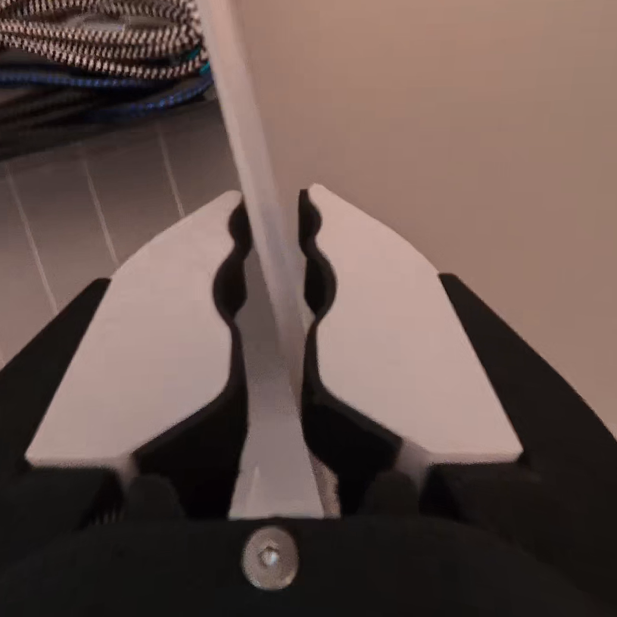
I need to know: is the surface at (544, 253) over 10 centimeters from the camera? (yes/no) Yes
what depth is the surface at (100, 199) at Around 19.1 centimeters
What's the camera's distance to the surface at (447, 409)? Around 7.5 centimeters
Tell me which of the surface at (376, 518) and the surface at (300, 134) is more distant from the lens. The surface at (300, 134)
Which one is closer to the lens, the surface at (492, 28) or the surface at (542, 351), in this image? The surface at (492, 28)
